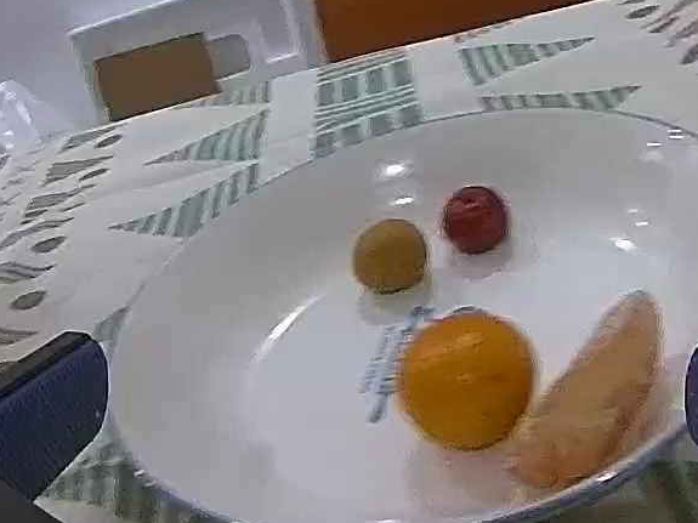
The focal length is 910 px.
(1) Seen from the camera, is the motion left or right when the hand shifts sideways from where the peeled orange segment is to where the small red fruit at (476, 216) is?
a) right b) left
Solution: b
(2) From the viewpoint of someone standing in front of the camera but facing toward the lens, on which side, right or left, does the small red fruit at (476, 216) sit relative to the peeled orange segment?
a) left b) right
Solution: b
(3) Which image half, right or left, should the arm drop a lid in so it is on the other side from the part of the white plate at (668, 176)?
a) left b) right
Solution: a
